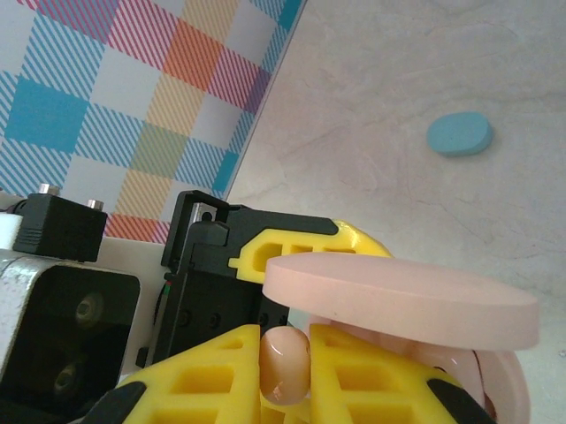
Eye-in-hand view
Prompt: If the robot picked up the blue oval case at pixel (460, 135), which horizontal direction would it need to carry it to reach the pink earbud?
Response: left

Prompt: Camera-relative depth: does the blue oval case at pixel (460, 135) move closer or farther to get to the pink earbud?
Response: closer

Prompt: In the image, to move the blue oval case at pixel (460, 135) to the pink earbud, is the direction down or up?
Response: down

